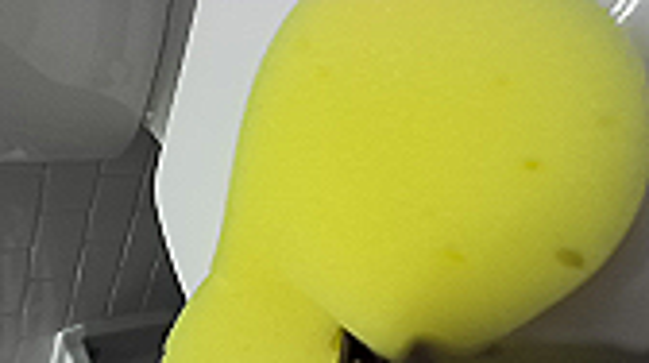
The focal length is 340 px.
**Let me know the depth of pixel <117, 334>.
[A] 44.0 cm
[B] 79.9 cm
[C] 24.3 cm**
[B] 79.9 cm

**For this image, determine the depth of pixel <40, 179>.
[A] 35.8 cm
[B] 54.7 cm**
[B] 54.7 cm

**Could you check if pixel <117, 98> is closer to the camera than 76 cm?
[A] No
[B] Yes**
[B] Yes

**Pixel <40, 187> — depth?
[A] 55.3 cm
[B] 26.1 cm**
[A] 55.3 cm

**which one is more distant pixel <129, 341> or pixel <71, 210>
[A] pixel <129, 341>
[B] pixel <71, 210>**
[A] pixel <129, 341>

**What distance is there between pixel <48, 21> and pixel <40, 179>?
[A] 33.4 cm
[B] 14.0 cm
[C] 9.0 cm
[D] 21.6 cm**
[A] 33.4 cm

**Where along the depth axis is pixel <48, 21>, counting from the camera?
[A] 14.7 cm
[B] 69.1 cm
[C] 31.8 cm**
[C] 31.8 cm

